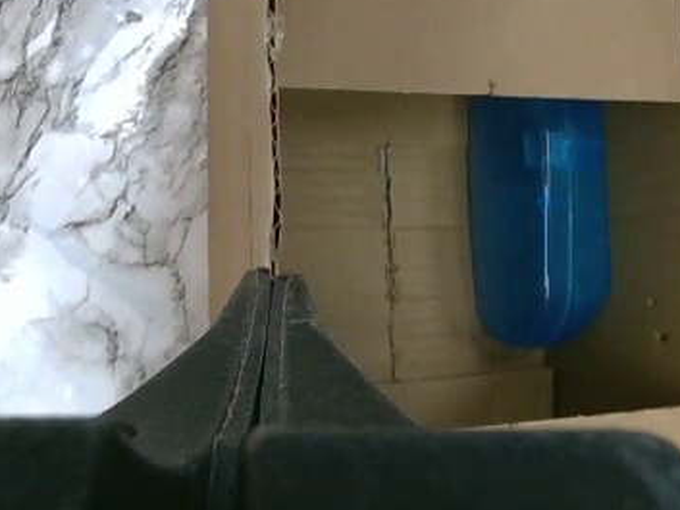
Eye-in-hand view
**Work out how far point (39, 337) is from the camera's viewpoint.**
29.7 centimeters

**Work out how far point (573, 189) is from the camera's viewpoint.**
30.1 centimeters

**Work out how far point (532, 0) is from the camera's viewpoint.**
25.1 centimeters

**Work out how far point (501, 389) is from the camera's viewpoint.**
34.3 centimeters

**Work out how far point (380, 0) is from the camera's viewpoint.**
23.6 centimeters

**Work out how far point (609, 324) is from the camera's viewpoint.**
31.1 centimeters

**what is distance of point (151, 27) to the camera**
31.3 centimeters

